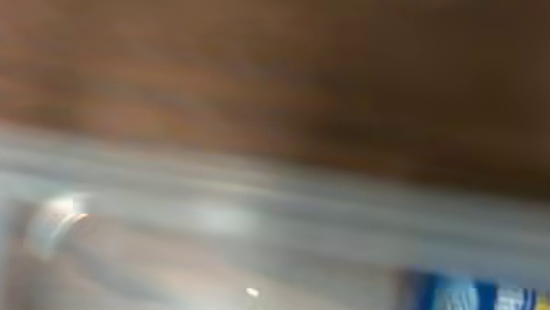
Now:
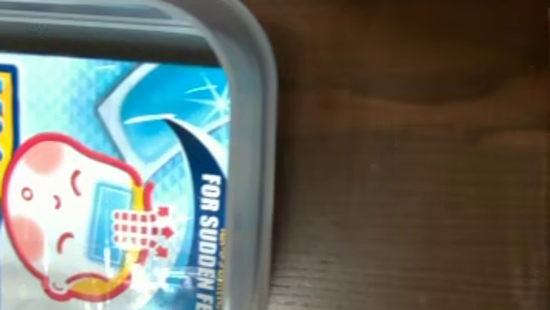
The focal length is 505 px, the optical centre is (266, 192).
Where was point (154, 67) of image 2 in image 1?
out of view
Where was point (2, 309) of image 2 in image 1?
out of view
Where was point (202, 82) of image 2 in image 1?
out of view
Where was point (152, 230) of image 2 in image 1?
out of view
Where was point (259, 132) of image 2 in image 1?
out of view
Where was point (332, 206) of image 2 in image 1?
out of view
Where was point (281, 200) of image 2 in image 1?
out of view
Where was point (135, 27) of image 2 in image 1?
out of view
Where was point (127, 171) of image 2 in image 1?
out of view
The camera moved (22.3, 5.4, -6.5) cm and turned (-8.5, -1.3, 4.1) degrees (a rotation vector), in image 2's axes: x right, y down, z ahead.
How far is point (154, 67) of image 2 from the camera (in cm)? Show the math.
In image 1: out of view, so can't triangulate
Depth ≈ 17.1 cm
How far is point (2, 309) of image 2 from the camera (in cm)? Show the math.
In image 1: out of view, so can't triangulate
Depth ≈ 20.1 cm
